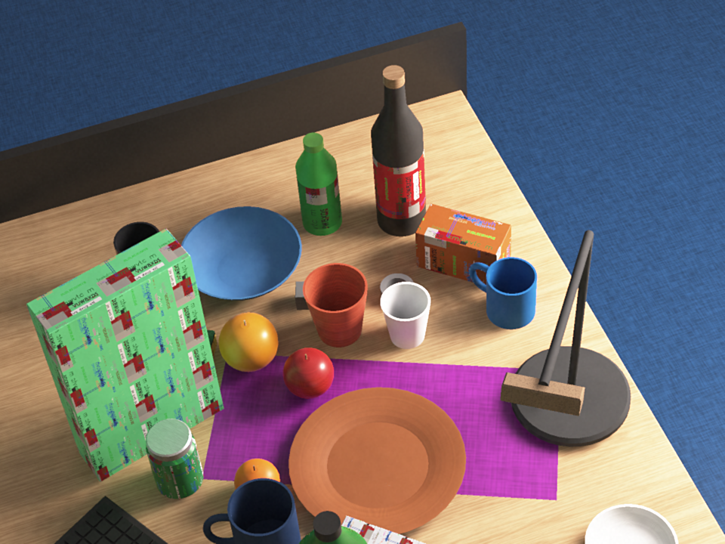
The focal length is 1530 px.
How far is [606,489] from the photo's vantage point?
6.653ft

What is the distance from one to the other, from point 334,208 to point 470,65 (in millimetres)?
1691

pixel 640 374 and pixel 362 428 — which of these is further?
pixel 640 374

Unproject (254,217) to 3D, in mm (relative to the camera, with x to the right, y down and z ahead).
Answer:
(-164, -84, 2340)

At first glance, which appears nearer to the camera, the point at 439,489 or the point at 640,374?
the point at 439,489

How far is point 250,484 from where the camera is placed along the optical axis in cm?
195.2

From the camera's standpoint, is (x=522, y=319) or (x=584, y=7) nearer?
(x=522, y=319)

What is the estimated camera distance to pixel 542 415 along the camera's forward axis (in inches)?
82.17

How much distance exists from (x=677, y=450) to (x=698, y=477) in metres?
0.07

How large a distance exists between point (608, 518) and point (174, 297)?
62.6cm

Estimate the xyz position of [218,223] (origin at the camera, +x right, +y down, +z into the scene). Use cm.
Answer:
(-21.9, -7.4, 233.8)

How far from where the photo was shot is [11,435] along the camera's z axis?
2.14m

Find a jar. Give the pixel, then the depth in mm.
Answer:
(174, 459), 1982 mm

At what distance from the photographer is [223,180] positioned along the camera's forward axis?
2.44m

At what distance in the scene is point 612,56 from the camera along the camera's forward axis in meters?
3.91

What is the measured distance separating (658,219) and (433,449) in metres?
1.62

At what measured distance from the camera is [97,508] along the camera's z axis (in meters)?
2.04

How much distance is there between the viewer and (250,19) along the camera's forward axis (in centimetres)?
408.5
